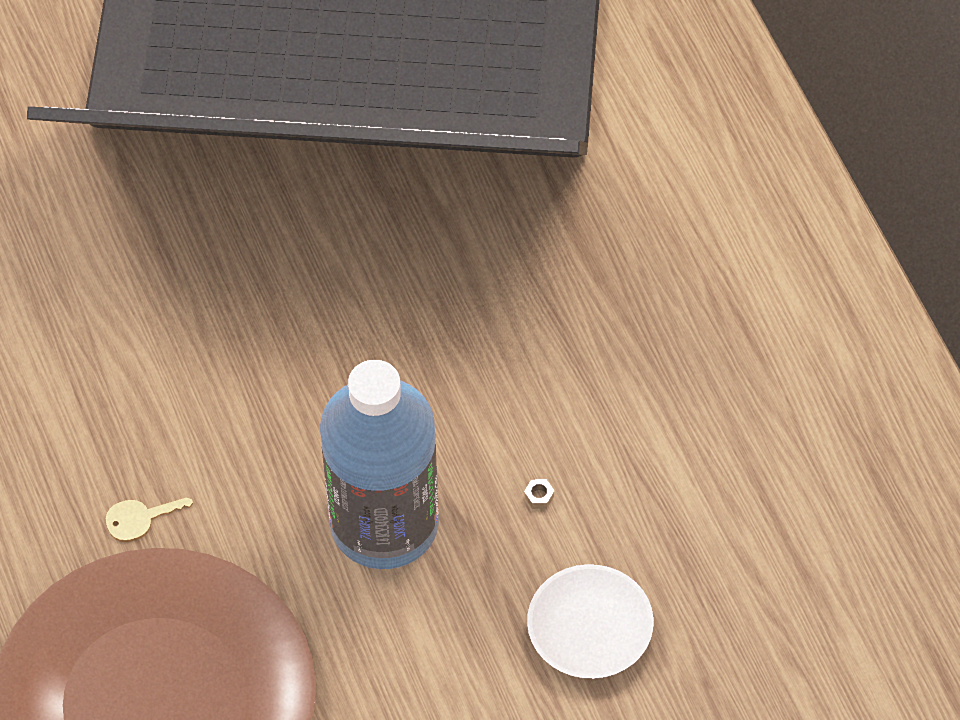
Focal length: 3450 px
**Find the distance between the bowl at 590,621 and the camera. Answer in m.**
2.10 m

**Give the depth of the nut at 539,501 relative to the camera. Answer in m.**
2.14 m

**Checking: how far is the laptop at 348,72 from my camera right now (m)?**
2.30 m

**Estimate depth: the key at 137,518. Answer in m.**
2.14 m

**What's the camera's distance to the spot at 27,282 (m)?**
2.23 m

**If you measured straight from the laptop at 348,72 to the nut at 539,501 with a ruler, what would you get (m)?**
0.34 m

**Where along the depth axis is the spot at 139,696, counting from the camera (m)?**
2.08 m

